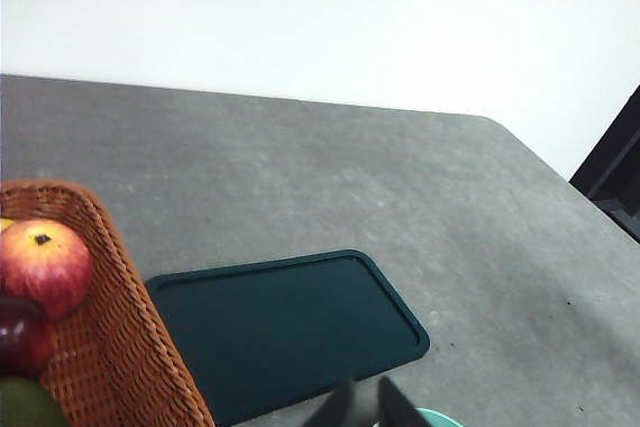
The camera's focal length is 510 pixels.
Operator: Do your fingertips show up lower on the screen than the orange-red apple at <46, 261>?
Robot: Yes
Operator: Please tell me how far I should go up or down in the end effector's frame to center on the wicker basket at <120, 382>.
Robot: Down: 5.5 inches
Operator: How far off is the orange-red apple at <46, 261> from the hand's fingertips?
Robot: 13.1 inches
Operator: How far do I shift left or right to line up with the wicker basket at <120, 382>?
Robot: Left: 7.2 inches
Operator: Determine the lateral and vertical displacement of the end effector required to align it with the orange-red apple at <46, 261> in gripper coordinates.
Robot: Left: 9.0 inches / down: 2.0 inches
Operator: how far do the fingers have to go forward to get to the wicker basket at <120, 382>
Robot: 8.6 inches
